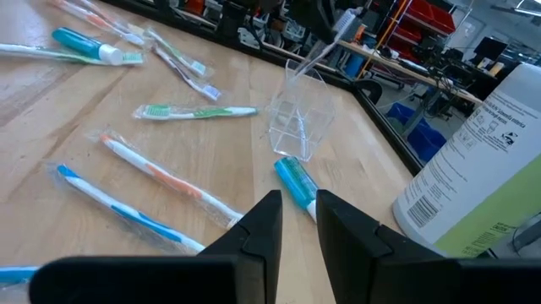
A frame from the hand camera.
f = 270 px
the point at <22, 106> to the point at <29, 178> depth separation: 5.5 cm.
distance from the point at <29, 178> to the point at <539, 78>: 43.3 cm.
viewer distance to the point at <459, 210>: 28.5 cm.
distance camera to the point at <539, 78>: 23.7 cm.
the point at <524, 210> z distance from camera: 26.6 cm.
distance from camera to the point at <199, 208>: 24.8 cm.
